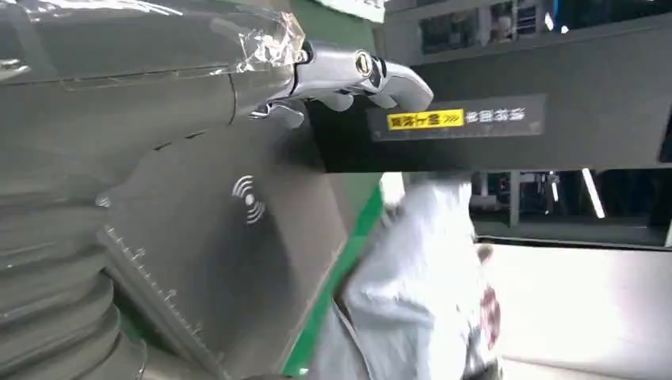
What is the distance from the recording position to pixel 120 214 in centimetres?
25.4

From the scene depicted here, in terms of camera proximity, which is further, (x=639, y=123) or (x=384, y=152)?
(x=384, y=152)

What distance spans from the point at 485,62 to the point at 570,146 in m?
0.140

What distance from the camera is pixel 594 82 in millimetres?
344

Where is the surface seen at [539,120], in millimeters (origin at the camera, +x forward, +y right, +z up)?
(386, 227, 81)

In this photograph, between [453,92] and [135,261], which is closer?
[135,261]

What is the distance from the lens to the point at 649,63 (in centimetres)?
32.0

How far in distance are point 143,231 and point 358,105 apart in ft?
0.990

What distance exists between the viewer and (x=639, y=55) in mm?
319

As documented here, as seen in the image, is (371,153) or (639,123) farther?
(371,153)

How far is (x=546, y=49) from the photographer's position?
1.130ft

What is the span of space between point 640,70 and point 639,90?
0.068 feet

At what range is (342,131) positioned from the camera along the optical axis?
49.6 cm

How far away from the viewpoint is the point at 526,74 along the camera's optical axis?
364 millimetres

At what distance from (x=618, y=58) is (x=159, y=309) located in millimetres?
481

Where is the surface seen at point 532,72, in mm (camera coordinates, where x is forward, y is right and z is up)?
(361, 206, 128)

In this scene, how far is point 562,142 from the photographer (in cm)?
39.0

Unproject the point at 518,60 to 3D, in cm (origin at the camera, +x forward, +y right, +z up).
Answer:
(35.9, 18.9, 14.0)

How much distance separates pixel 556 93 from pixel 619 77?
5.4cm

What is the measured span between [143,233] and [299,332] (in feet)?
0.949

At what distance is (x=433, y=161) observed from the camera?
18.46 inches
